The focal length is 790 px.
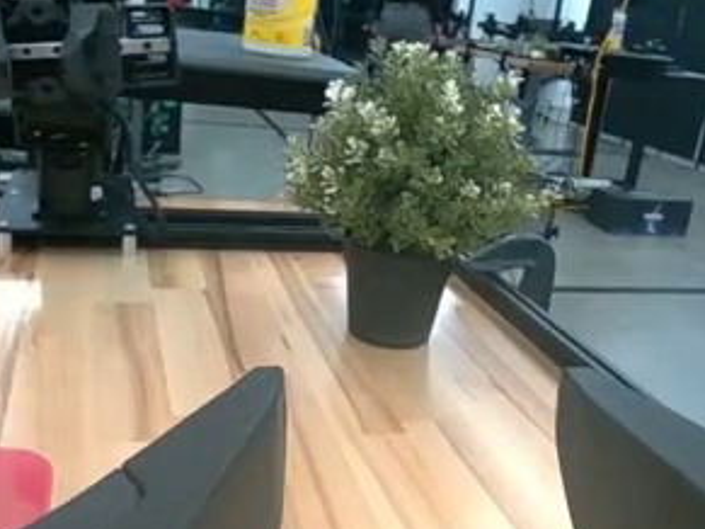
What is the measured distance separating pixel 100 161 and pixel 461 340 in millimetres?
365

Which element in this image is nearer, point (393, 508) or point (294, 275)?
point (393, 508)

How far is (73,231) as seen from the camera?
2.309 ft

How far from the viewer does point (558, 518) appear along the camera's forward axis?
0.419 meters

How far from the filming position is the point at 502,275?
766mm

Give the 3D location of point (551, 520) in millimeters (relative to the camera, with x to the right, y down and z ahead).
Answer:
(106, 136, 416)

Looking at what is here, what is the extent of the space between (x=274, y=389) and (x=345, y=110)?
17.85 inches

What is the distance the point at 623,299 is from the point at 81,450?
9.873 feet

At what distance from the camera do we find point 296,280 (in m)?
0.712

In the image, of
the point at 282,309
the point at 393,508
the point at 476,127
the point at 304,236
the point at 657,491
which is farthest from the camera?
the point at 304,236

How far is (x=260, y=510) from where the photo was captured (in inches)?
3.35

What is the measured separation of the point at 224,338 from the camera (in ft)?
1.906

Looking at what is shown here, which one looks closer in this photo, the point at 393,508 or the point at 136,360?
the point at 393,508

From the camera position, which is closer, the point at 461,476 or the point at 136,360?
the point at 461,476

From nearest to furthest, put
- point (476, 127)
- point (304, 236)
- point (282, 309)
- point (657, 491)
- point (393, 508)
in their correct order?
point (657, 491), point (393, 508), point (476, 127), point (282, 309), point (304, 236)

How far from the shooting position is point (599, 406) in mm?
90

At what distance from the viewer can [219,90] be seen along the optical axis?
113.4 cm

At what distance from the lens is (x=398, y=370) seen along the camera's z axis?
567 millimetres

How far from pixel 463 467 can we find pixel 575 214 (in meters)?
4.095

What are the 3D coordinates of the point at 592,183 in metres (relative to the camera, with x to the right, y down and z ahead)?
(1.331, -0.450, 4.333)

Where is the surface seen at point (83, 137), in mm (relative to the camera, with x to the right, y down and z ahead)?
(-237, -112, 694)

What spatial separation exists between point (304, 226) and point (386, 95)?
0.308 meters

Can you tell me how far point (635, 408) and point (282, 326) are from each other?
1.749 feet
